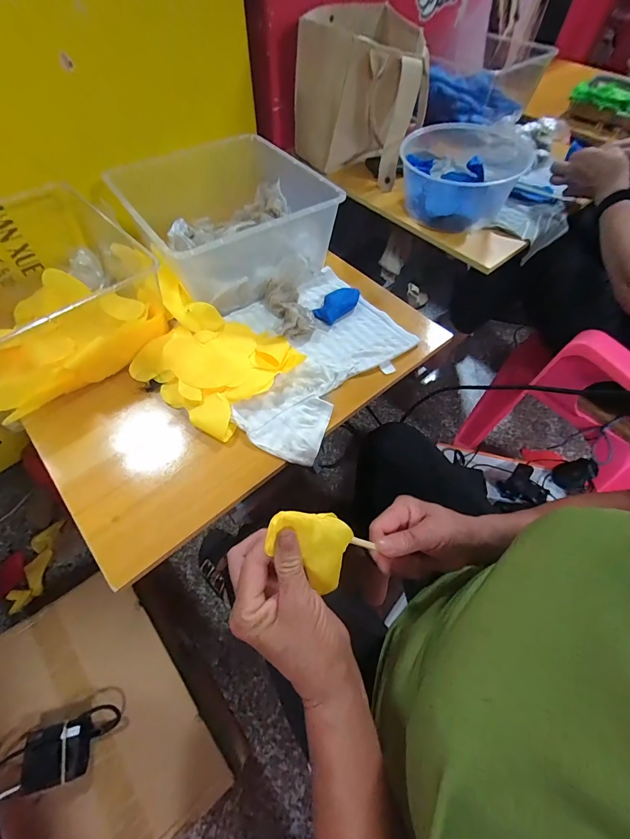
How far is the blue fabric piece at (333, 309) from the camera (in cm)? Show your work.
Edge pixels: (315, 318), (358, 289)
Real span ~ 8.9 cm
Span in the image = sqrt((358 - 315)**2 + (318 - 289)**2) = 52 px
Focal length ~ 360 px
Distance from the camera = focal length * real span / span in the image = 360 * 8.9 / 52 = 61.6 cm
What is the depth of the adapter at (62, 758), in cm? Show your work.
Edge pixels: (21, 763), (97, 735)
Real span ~ 12.0 cm
Span in the image = sqrt((97 - 21)**2 + (763 - 735)**2) = 81 px
Distance from the camera = focal length * real span / span in the image = 360 * 12.0 / 81 = 53.3 cm
